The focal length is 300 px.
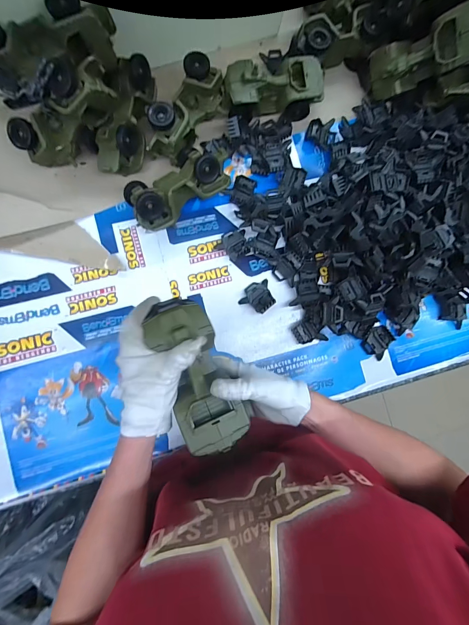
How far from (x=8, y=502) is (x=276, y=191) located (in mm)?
706

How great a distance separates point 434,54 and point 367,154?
0.166 m

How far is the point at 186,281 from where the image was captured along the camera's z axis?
562mm

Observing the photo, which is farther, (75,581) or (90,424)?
(90,424)

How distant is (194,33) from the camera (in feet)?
1.889

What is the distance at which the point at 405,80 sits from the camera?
0.556m

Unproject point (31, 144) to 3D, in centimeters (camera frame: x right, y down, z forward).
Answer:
(-32.4, -26.9, 48.7)

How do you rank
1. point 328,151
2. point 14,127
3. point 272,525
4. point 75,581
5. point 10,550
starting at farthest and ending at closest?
point 10,550 > point 328,151 > point 14,127 > point 75,581 > point 272,525

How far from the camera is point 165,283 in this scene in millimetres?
559

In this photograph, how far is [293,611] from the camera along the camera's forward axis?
0.529 feet

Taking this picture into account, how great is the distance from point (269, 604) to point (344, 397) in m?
0.444

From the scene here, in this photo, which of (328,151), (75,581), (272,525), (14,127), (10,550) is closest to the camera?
(272,525)

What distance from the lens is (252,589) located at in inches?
7.07

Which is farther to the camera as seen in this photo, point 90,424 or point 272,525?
point 90,424

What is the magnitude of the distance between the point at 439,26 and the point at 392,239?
0.338 metres

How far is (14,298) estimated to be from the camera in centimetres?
53.2

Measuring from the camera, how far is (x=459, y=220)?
0.530 m

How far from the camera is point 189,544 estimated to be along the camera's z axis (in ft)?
0.696

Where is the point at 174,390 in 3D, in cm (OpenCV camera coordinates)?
(-6.9, 8.9, 35.0)

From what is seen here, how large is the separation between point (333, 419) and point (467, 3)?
2.073 ft

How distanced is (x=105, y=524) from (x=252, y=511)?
0.579 feet

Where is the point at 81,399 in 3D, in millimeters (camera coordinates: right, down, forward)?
(-263, 149, 524)

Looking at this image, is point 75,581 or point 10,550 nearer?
point 75,581
